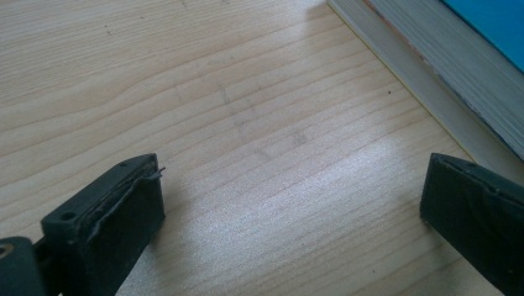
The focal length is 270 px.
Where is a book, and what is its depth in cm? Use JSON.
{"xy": [461, 78], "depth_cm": 9.5}
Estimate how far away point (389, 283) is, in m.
0.088
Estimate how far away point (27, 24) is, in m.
0.142
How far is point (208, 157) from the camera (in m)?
0.108
